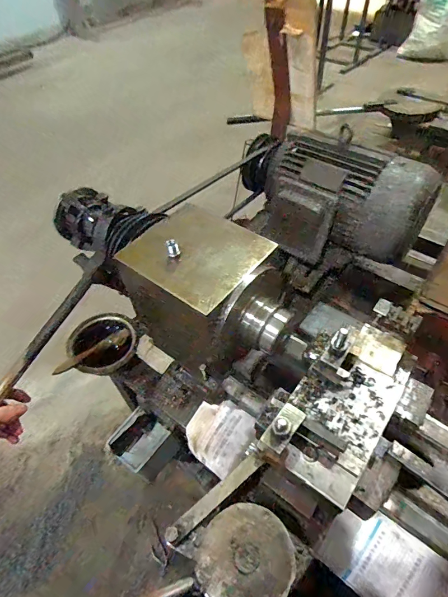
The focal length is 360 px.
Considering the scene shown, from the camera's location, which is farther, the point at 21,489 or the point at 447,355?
the point at 21,489

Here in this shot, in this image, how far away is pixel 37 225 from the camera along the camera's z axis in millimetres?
590

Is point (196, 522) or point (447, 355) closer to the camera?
point (196, 522)

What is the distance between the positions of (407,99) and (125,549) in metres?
1.77

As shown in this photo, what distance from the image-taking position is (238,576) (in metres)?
0.37

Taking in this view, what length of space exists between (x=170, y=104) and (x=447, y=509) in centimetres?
95.3

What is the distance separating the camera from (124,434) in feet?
2.28

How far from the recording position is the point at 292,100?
2.894 feet

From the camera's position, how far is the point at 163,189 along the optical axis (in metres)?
0.97

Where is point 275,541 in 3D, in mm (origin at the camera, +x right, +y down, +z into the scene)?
(55, 258, 386)

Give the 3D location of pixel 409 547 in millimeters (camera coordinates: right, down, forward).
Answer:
(249, 333, 481)

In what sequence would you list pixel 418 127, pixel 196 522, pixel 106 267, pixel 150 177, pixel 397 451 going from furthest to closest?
pixel 418 127 → pixel 150 177 → pixel 106 267 → pixel 397 451 → pixel 196 522

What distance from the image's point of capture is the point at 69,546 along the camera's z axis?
122.8 centimetres

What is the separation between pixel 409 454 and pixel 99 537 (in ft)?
3.91

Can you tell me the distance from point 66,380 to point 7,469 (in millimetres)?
341

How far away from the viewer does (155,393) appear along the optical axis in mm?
723

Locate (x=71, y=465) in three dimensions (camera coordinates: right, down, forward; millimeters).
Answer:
(-556, 611, 1353)

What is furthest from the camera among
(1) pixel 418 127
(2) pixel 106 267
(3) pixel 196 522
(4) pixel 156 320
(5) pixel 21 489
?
(5) pixel 21 489

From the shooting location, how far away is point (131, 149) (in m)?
0.82

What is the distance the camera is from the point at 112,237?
0.61m

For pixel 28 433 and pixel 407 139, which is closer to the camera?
pixel 407 139

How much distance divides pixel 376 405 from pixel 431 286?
0.22 m

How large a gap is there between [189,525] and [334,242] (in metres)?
0.55
